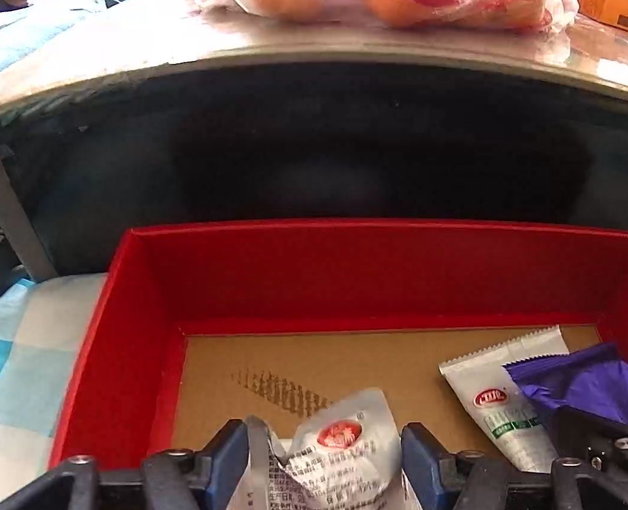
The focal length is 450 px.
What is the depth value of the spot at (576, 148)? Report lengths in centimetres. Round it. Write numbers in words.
Twenty centimetres.
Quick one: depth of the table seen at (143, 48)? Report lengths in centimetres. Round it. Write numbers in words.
Nineteen centimetres.
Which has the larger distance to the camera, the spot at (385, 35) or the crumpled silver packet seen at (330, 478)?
The spot at (385, 35).
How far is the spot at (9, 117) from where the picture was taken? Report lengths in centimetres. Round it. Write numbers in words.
Eighteen centimetres.
